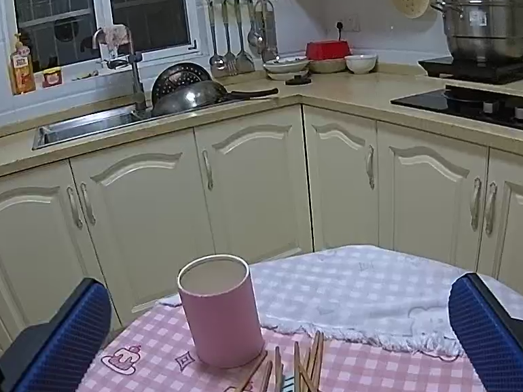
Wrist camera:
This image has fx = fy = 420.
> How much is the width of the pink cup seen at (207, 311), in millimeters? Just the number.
77
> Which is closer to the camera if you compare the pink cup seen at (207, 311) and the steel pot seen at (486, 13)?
pink cup
